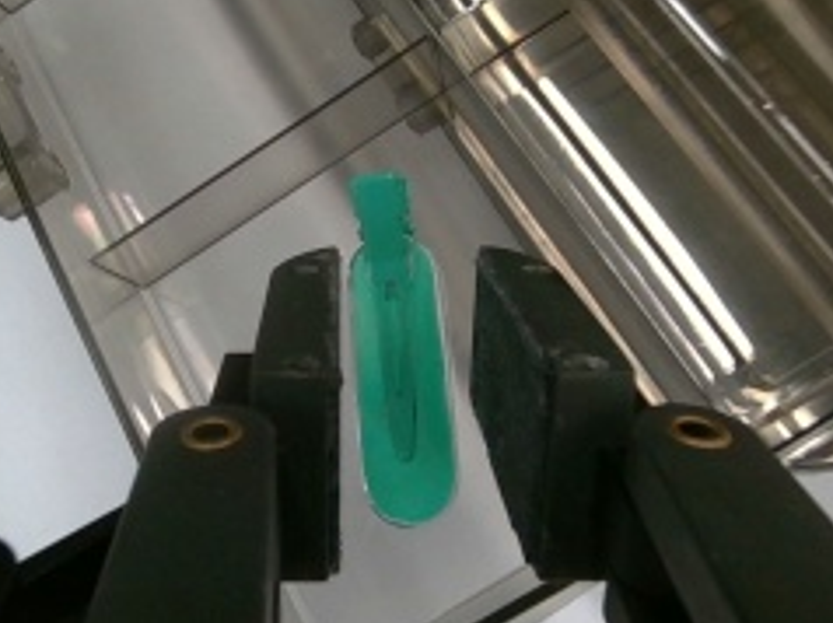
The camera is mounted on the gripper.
depth of the green plastic clip
Use millimeters. Tell me briefly.

96mm or so.

Set the gripper width for the green plastic clip: how wide is it? Use millimeters. Answer in a sentence.

That'd be about 11mm.

What's the real length of the green plastic clip, longest dimension? Use millimeters. Tell me briefly.

around 44mm

